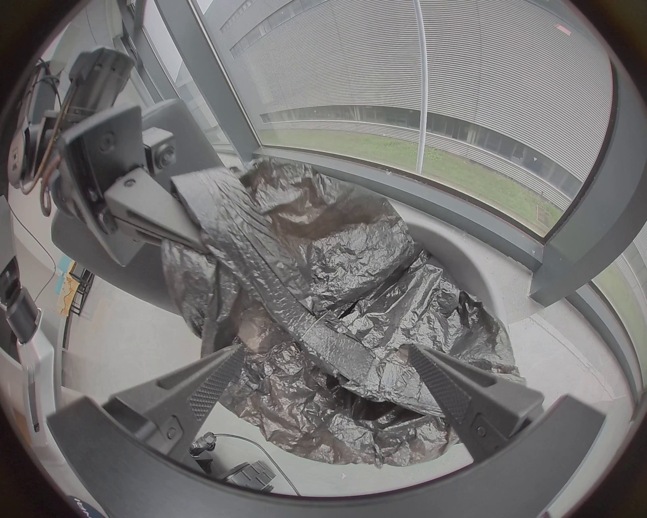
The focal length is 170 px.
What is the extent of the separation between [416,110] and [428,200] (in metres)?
0.235

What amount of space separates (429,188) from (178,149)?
55.4 cm

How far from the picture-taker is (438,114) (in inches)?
11.21

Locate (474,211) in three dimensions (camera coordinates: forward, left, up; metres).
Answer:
(0.352, -0.387, 0.124)

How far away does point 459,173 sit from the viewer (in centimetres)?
36.0

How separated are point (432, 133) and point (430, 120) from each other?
0.034 meters

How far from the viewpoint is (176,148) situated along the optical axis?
0.147 m

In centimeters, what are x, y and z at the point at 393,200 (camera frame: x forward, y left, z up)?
(50.0, -21.7, 18.1)

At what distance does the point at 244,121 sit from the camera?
2.647ft

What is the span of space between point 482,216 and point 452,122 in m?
0.238

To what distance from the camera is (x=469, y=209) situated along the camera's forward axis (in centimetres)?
35.9

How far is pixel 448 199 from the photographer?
0.395 metres

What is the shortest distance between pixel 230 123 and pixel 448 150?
1081 millimetres

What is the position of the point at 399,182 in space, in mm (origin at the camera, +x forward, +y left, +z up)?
(470, -228, 230)

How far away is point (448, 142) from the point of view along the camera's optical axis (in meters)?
0.320

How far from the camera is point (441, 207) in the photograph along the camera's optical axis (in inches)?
15.49

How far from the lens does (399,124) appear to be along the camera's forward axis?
1.238ft
